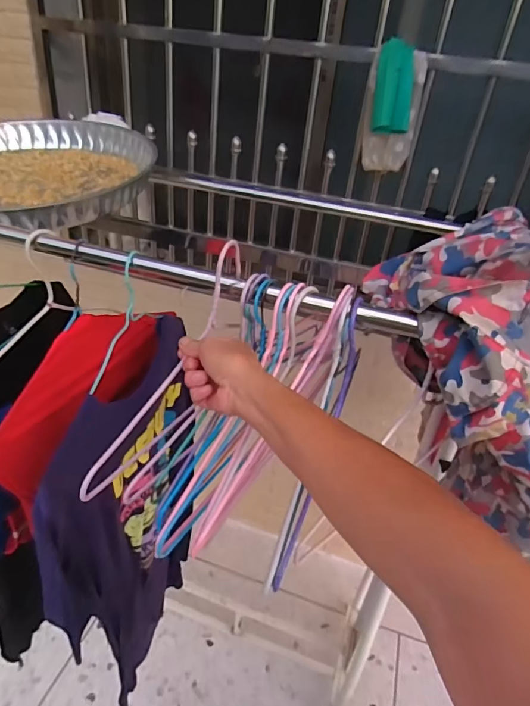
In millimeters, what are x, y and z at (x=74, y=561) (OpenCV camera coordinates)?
(-234, 256, 537)

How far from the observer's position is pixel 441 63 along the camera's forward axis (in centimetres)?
86.1

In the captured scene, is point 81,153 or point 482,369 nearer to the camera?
point 482,369

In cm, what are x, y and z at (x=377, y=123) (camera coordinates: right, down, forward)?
(23.0, -46.8, 89.1)

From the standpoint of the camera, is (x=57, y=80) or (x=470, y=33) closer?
(x=470, y=33)

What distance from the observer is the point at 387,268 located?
0.672m

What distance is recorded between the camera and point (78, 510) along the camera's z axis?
1.703 feet

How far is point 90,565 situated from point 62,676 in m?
0.961

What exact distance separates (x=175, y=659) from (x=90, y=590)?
2.958ft

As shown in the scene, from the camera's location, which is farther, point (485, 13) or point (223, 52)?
point (223, 52)

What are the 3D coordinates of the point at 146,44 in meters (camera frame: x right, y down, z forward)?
(-0.273, -0.708, 1.002)

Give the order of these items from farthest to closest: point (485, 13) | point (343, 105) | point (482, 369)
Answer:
point (343, 105) > point (485, 13) > point (482, 369)

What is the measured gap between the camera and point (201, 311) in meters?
1.315

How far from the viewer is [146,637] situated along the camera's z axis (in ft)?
2.990

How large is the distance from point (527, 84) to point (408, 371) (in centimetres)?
71.2

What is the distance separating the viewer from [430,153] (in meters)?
0.943

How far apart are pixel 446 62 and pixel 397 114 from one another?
0.438ft

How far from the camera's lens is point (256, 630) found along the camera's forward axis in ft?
4.398

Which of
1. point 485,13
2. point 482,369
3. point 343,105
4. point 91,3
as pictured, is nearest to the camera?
point 482,369

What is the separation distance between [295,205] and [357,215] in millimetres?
155

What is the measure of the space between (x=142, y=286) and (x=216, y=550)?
96.3cm

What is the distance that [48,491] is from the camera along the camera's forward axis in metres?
0.471

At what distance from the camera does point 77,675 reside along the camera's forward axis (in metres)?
1.219
